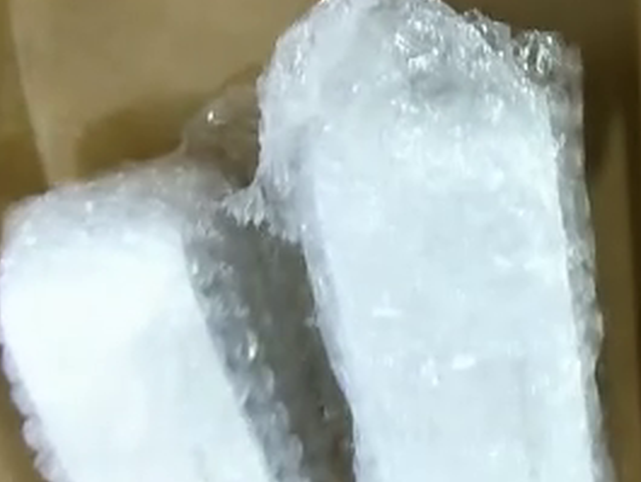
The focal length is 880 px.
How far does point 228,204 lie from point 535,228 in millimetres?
78

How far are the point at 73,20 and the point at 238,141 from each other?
6.6 cm

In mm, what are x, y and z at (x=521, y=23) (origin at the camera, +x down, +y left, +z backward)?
(-56, -50, -218)

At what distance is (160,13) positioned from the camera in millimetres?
244

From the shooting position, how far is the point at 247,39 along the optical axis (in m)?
0.240

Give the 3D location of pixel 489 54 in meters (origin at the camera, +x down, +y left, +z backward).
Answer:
(-0.034, -0.030, -0.156)

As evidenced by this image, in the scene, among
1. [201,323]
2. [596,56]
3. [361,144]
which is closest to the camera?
[361,144]

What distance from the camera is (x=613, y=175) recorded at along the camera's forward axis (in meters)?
0.223

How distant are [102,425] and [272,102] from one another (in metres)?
0.083

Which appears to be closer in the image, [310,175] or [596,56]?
[310,175]

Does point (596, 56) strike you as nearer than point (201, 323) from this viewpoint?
No

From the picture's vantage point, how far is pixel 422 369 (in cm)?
17.7

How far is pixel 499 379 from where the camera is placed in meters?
0.177

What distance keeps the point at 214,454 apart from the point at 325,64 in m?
0.091

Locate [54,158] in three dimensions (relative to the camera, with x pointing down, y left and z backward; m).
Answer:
(-0.026, 0.084, -0.269)

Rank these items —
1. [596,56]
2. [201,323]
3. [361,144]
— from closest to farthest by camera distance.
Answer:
[361,144] → [201,323] → [596,56]

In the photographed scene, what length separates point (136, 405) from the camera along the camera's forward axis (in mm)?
194

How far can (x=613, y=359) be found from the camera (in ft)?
0.791

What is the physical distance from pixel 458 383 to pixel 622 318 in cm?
8.2

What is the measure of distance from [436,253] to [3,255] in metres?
0.103

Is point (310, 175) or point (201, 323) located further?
point (201, 323)

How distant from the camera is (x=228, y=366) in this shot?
19.5 centimetres

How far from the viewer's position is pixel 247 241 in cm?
21.0
